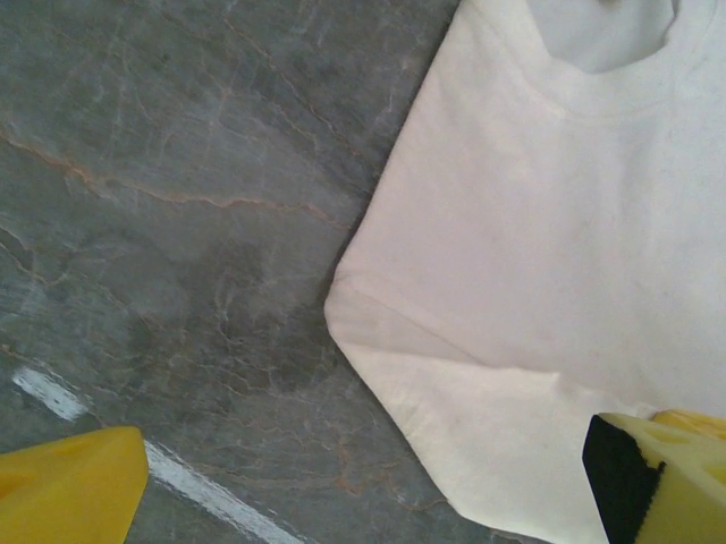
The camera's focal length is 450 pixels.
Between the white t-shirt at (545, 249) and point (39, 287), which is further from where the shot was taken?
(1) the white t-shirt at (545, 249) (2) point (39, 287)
1
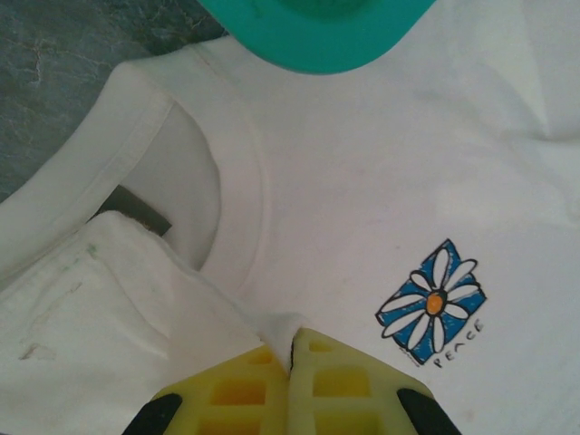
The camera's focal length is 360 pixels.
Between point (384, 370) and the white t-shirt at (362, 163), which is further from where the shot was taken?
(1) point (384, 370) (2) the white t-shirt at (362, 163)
2
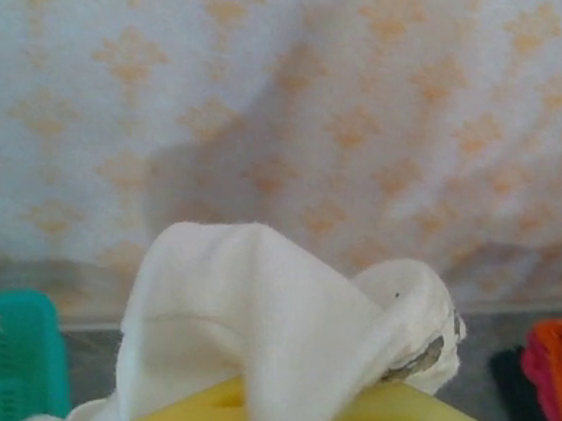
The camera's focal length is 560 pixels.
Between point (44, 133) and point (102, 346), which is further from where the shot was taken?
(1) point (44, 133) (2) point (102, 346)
2
